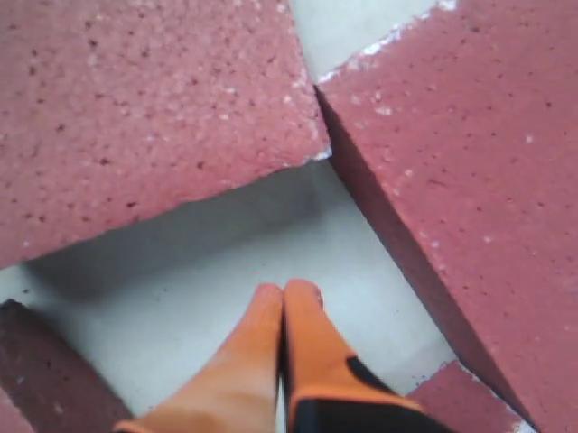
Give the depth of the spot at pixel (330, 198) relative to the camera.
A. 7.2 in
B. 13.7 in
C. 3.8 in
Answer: A
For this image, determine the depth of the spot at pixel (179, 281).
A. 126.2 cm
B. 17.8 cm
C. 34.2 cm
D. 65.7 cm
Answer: B
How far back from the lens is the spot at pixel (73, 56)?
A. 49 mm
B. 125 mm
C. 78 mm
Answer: B
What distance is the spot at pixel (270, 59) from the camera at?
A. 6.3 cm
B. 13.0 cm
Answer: B
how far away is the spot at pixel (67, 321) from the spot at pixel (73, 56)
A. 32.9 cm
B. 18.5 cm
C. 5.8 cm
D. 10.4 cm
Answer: D
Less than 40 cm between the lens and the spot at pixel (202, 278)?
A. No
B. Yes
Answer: B
